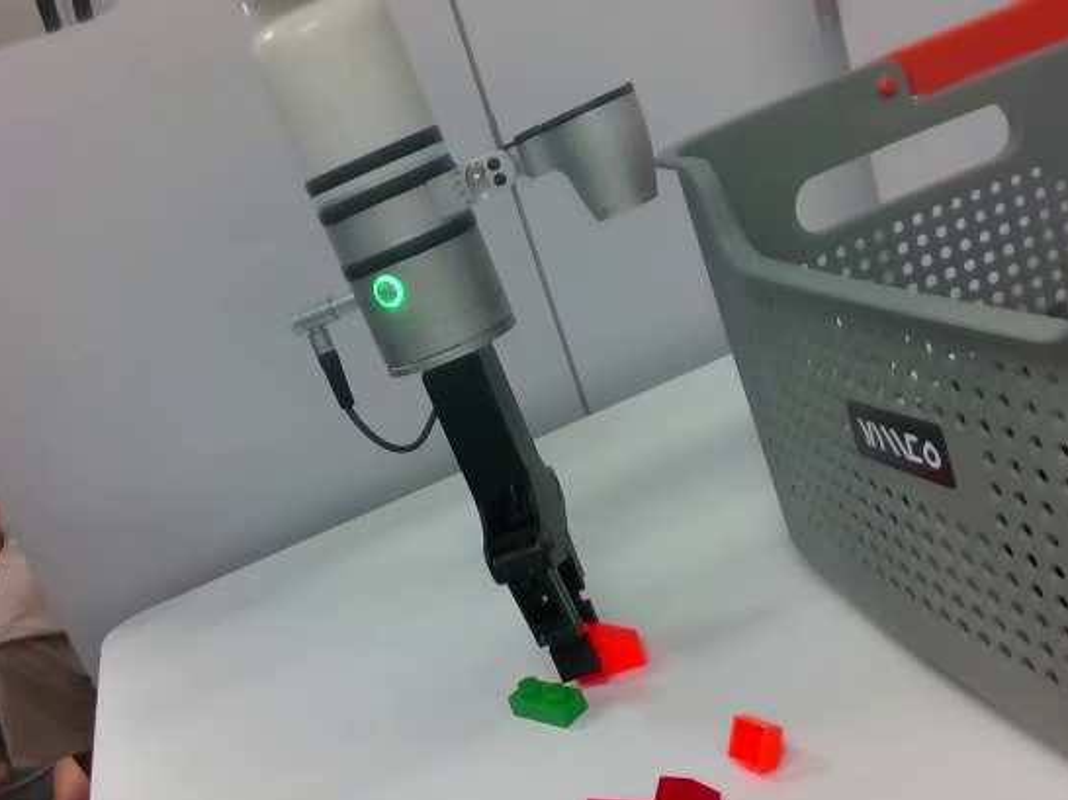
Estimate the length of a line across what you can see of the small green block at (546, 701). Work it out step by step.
True span ≈ 3.3 cm
Edges: (514, 694), (584, 711)
Apparent span = √((584 - 514)² + (711 - 694)²) = 72 px
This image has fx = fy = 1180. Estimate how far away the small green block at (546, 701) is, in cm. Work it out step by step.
Depth = focal length × true span / apparent span = 1180 × 3.3 / 72 = 54.1 cm
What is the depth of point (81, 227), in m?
0.743
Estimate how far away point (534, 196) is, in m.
0.820
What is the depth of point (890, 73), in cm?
54.6
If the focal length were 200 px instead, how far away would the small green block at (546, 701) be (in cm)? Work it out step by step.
Depth = focal length × true span / apparent span = 200 × 3.3 / 72 = 9.2 cm
